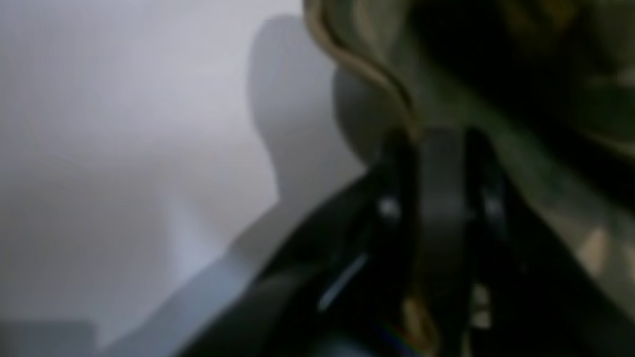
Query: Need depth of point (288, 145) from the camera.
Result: 0.142 metres.
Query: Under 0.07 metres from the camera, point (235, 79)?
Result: No.
